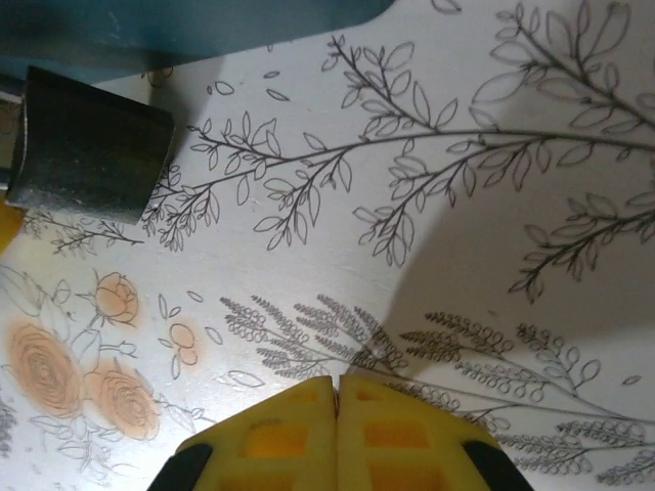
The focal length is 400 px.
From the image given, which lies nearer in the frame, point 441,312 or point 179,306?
point 441,312

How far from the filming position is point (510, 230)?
7.7cm

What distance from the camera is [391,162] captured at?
0.269 feet

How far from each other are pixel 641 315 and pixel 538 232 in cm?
2.3

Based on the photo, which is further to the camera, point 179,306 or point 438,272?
point 179,306

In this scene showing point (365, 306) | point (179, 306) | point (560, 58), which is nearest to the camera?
point (560, 58)

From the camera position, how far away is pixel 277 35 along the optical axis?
83 millimetres

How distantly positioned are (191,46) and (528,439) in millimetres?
113

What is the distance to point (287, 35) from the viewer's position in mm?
83

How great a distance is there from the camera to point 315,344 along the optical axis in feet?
0.328

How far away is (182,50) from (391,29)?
0.155ft

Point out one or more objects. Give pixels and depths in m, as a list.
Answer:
- padlock (87,143): 0.084 m

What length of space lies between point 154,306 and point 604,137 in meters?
0.117

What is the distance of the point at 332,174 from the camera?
0.287ft

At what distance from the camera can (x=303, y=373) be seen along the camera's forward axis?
0.341 ft

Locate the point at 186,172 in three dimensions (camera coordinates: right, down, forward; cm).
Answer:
(-3.7, -1.9, 10.2)

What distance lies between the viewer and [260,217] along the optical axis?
9.7cm

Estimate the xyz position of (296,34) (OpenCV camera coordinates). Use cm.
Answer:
(-0.7, -4.4, 8.2)
